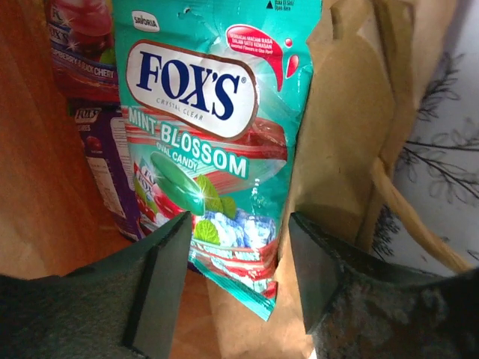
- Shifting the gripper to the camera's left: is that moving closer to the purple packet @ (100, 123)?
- yes
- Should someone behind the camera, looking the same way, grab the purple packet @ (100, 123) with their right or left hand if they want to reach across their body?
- right
